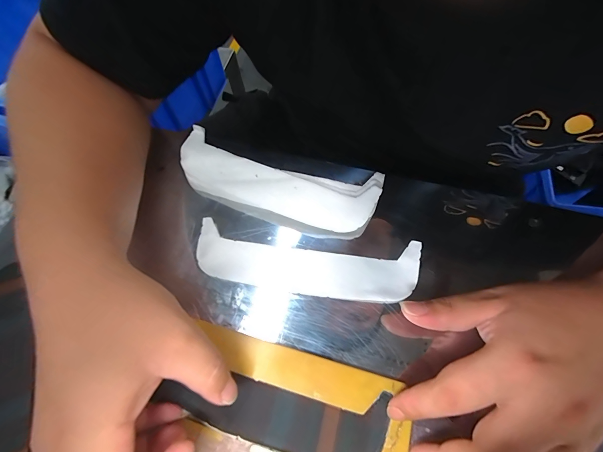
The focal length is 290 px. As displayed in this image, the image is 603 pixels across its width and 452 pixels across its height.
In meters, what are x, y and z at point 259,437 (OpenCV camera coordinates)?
(-0.029, 0.148, 0.207)

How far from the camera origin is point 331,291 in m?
0.25

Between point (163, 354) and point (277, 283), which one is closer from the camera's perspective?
point (163, 354)

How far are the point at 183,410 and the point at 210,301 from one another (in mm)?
80

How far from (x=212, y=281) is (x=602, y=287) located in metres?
0.28

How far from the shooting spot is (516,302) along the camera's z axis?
0.19 m

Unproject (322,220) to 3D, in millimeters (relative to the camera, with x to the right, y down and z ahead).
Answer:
(19, -5, 270)

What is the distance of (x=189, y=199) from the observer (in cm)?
29.4

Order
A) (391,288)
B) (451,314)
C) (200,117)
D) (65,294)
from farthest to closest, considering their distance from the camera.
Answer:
(200,117) → (391,288) → (451,314) → (65,294)

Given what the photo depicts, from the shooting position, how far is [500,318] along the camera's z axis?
18.6cm

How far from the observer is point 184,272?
0.868 ft

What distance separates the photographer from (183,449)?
16.6cm

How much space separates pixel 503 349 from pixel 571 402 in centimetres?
3.5

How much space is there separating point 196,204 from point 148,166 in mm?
63

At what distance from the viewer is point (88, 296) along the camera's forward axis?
0.15 m

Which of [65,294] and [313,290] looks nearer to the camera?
[65,294]

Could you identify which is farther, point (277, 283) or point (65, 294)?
point (277, 283)

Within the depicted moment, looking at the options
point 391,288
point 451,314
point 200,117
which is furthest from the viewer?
point 200,117

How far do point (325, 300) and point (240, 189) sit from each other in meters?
0.13

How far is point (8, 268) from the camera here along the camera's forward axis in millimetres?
262

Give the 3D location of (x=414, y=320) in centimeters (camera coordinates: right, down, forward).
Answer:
(7.9, 6.5, 20.5)

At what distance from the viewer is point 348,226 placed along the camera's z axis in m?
0.27
